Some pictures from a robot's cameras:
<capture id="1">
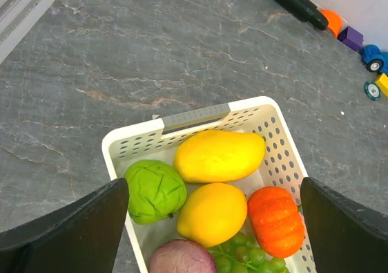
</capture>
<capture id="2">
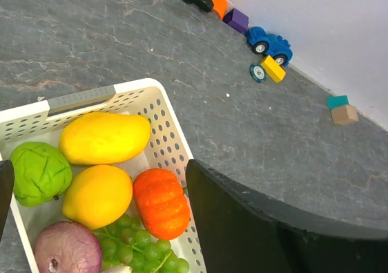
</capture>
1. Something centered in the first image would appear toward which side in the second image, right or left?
Left.
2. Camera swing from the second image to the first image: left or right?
Left.
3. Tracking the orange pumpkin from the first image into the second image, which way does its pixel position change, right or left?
Left.
